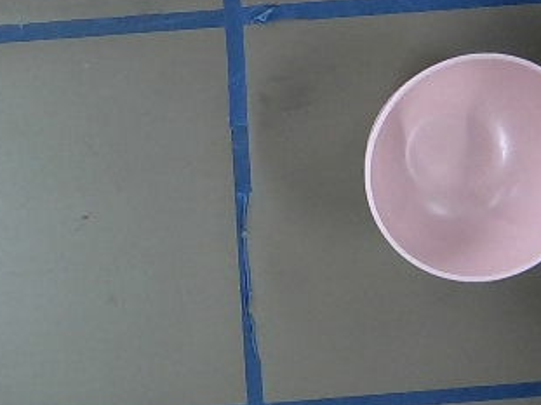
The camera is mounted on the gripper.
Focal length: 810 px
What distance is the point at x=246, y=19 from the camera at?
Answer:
0.442 m
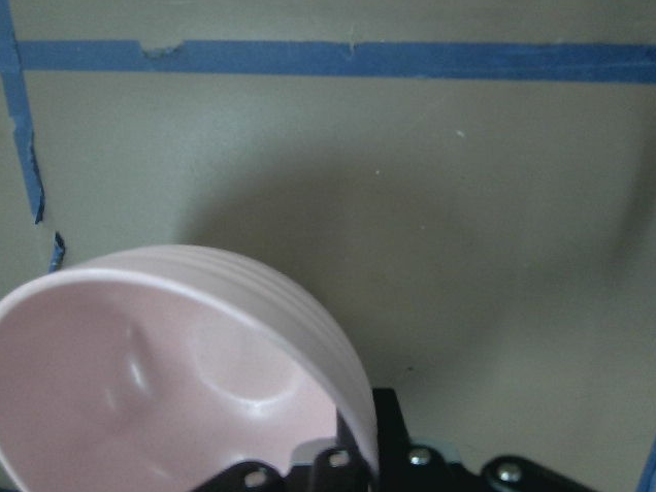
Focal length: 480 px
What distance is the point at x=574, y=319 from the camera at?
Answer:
0.156 m
